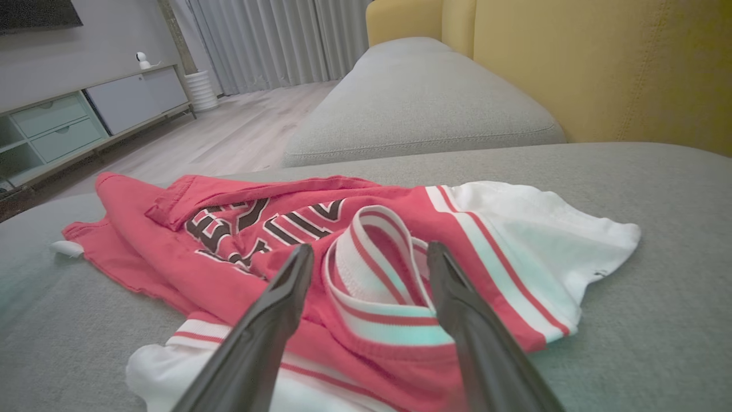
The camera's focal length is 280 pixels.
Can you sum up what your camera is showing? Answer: A crumpled red and white garment lies on a grey cushioned seat in front of my two gripper fingers.
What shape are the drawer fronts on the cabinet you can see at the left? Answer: Rectangular
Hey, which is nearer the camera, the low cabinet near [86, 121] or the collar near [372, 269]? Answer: The collar.
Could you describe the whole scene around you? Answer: I'm looking at a room with a grey and yellow sofa, and a red and white garment with dark lettering is bunched up on the seat in front of my gripper. Behind it there is a pale wood-look floor, a low cabinet against the wall on the left, and grey curtains at the back.
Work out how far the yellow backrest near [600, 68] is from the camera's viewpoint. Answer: About 1.4 ft.
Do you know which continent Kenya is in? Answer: Africa
